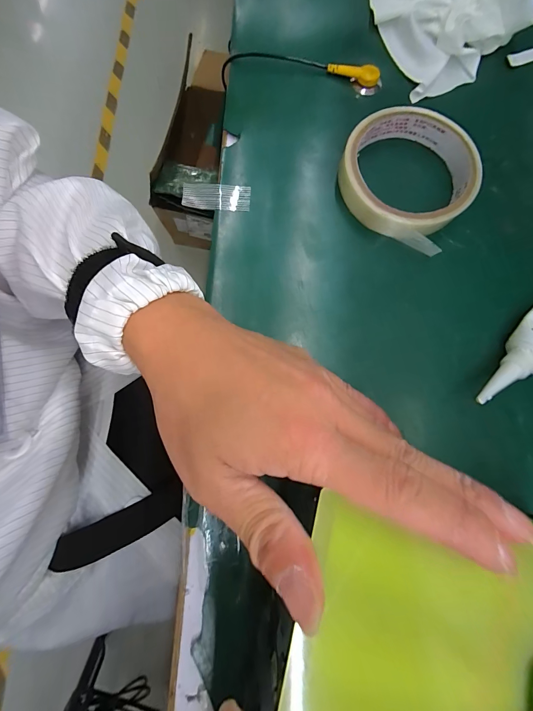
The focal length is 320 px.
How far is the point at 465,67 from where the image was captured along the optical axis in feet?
0.742

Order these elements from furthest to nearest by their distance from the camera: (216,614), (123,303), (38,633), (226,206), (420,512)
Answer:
(38,633), (226,206), (216,614), (123,303), (420,512)

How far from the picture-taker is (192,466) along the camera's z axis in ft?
0.446

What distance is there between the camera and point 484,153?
228mm

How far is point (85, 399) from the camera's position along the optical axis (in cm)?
33.6

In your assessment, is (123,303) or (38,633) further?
(38,633)

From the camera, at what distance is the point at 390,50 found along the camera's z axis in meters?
0.233

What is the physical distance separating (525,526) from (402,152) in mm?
240

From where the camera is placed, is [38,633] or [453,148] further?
[38,633]

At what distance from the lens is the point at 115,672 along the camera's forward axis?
79.7cm

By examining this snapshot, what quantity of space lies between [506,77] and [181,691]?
46.7 centimetres

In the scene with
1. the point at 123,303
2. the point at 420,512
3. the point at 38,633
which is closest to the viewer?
the point at 420,512

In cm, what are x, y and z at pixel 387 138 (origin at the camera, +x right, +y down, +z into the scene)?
(9.1, -16.7, 22.3)

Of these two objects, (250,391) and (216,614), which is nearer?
(250,391)

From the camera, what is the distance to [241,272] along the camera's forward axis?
218mm

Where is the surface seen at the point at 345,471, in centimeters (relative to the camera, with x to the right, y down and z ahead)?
(2.9, 4.2, 12.8)

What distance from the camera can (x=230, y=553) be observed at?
0.646ft

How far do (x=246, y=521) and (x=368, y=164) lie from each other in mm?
255

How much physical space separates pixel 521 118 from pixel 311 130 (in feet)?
0.553

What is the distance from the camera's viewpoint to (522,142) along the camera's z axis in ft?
0.753

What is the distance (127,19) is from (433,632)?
1772 millimetres

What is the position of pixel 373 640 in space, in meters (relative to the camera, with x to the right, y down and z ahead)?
(0.042, 0.110, 0.143)
